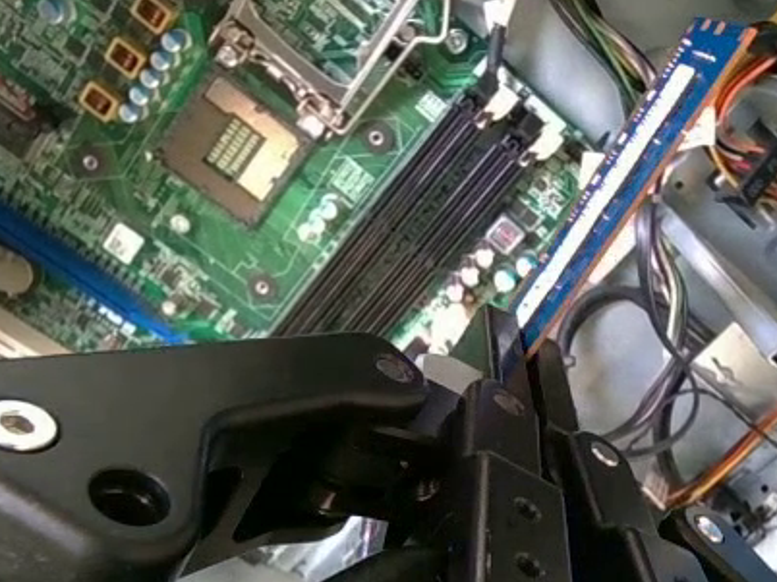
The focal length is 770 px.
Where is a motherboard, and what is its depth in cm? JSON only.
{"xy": [143, 132], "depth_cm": 27.7}
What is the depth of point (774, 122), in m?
0.261
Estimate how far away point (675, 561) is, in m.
0.096
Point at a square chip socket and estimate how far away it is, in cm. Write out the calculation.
Pixel: (230, 147)
Edges: (183, 112), (281, 185)
Size in pixels = sqrt((281 - 183)^2 + (185 - 112)^2) = 122 px
Real size ≈ 4.2 cm
Depth = focal length * real size / size in pixels = 770 * 4.2 / 122 = 26.5 cm
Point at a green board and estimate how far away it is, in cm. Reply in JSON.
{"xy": [221, 277], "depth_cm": 30.2}
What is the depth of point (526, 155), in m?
0.275
